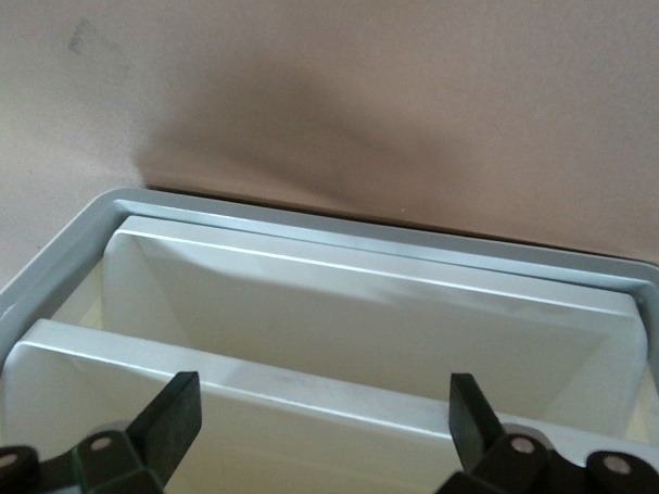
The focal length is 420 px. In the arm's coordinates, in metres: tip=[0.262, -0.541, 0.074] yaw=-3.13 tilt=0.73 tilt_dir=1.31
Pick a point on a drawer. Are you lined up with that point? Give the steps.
Drawer: at (369, 300)
Where the gripper would land if lowered straight down: (324, 397)
Gap right in the image ≈ 0.006 m
Gap up in the image ≈ -0.013 m, after correcting for the viewing angle (in raw pixels, the point is above the landing spot)
Image right, in the arm's axes = (cos(yaw), sin(yaw)) = (cos(-3.13), sin(-3.13)) = (-1.000, -0.012)
Image up, in the arm's axes = (-sin(yaw), cos(yaw)) = (0.012, -1.000)
Move = gap right · image right + gap up · image up = 0.006 · (-1.000, -0.012) + (-0.013) · (0.012, -1.000) = (-0.006, 0.013) m
New position = tip + move = (0.262, -0.541) + (-0.006, 0.013) = (0.256, -0.528) m
Length of the move = √((-0.006)² + 0.013²) = 0.014 m
Lined up (within 0.02 m)? 0.014 < 0.02, so yes
